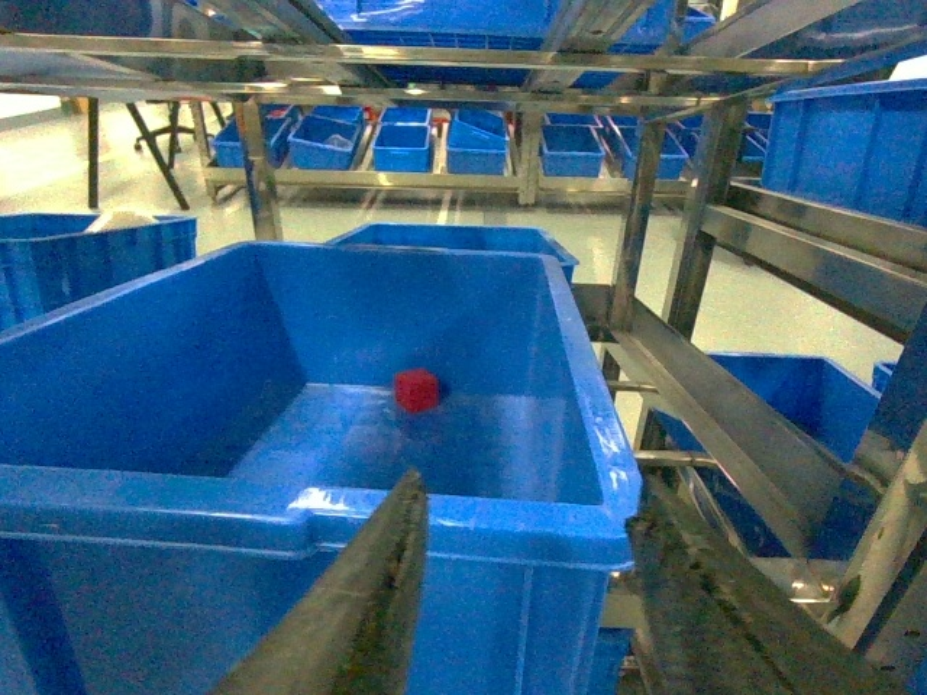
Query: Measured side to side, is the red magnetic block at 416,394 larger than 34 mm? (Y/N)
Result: Y
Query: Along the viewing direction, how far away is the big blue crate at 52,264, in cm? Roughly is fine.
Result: Looks like 70 cm.
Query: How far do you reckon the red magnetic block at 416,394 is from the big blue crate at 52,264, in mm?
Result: Around 487 mm.
